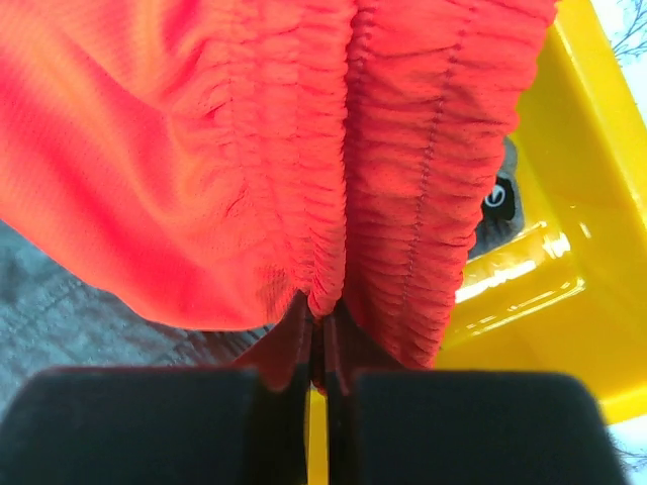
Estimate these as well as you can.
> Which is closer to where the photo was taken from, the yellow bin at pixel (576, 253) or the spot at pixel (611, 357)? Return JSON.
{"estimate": "spot at pixel (611, 357)"}
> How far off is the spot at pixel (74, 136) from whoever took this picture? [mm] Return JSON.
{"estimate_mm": 118}
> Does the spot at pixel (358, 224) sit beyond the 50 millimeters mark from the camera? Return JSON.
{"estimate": true}
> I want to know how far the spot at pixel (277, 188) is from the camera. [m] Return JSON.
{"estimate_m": 0.10}
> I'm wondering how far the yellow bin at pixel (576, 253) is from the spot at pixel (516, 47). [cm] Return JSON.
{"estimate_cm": 12}
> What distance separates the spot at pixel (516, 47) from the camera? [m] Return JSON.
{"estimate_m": 0.08}
